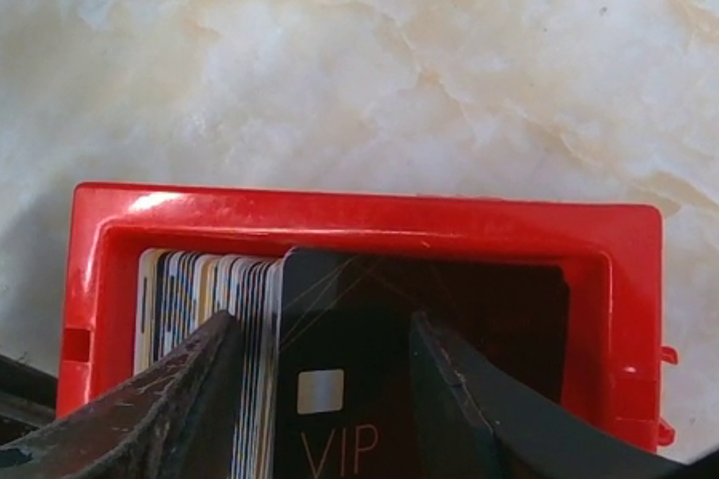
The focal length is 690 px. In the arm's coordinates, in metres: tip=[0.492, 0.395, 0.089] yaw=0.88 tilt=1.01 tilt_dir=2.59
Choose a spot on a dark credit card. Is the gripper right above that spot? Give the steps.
Dark credit card: at (344, 431)
Where the gripper would land: (328, 323)
Gap right in the image ≈ 0.004 m
Gap up in the image ≈ -0.021 m
Image right, in the arm's axes = (cos(yaw), sin(yaw)) = (cos(0.88), sin(0.88)) = (0.637, 0.771)
Image up, in the arm's axes = (-sin(yaw), cos(yaw)) = (-0.771, 0.637)
Move = gap right · image right + gap up · image up = 0.004 · (0.637, 0.771) + (-0.021) · (-0.771, 0.637) = (0.019, -0.010) m
Goal = tip + move = (0.492, 0.395) + (0.019, -0.010) = (0.511, 0.385) m
Length of the move = √(0.019² + (-0.010)²) = 0.021 m
Lined up (within 0.02 m)? 0.021 ≥ 0.02, so no
